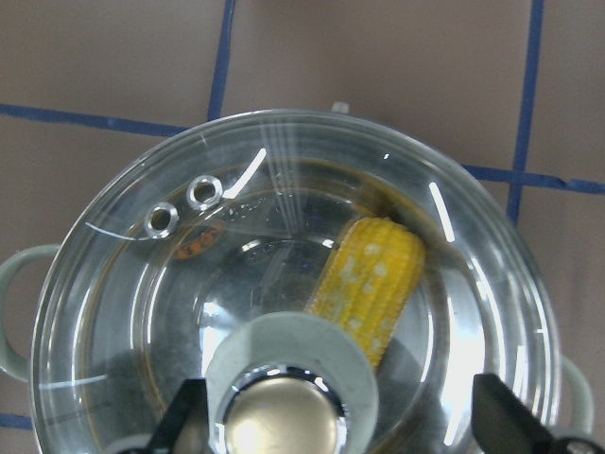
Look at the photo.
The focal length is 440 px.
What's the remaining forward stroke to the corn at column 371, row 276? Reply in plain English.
86 mm ahead.
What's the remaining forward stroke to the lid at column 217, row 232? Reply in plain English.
126 mm ahead.
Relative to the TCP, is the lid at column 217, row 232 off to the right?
No
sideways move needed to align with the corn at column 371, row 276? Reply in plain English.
25 mm right.
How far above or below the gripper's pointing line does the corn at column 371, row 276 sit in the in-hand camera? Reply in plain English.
Go 21 mm up.
